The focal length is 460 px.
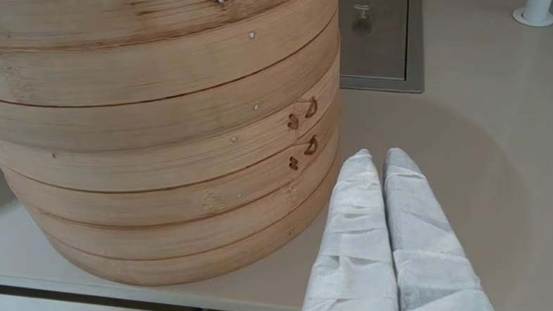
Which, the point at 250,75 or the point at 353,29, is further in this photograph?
the point at 353,29

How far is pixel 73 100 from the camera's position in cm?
20.9

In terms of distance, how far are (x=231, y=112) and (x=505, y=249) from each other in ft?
0.639

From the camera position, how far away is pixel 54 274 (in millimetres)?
294

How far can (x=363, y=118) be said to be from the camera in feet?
1.239

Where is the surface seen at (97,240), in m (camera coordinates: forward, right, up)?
(0.263, -0.096, -0.047)

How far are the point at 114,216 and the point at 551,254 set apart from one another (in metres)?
0.259

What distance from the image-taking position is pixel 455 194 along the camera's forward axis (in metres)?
0.311

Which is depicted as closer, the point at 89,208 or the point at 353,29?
the point at 89,208

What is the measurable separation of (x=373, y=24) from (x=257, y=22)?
1.002 feet

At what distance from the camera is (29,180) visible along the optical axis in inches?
9.90

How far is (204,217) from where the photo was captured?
0.808 feet

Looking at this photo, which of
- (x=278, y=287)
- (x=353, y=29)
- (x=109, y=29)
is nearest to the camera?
(x=109, y=29)

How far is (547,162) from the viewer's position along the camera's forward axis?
0.316 metres

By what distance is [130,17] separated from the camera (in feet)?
0.604

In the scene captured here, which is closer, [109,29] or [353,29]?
[109,29]

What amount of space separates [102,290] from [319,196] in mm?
142

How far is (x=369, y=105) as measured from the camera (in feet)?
1.275

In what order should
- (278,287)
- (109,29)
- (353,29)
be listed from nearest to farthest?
1. (109,29)
2. (278,287)
3. (353,29)

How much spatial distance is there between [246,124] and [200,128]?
0.022 m

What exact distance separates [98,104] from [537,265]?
25.9cm

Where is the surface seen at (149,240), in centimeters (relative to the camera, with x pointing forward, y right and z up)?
(25.3, -6.7, -4.6)

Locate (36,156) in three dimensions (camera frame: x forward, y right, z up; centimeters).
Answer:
(23.7, -11.4, -0.1)
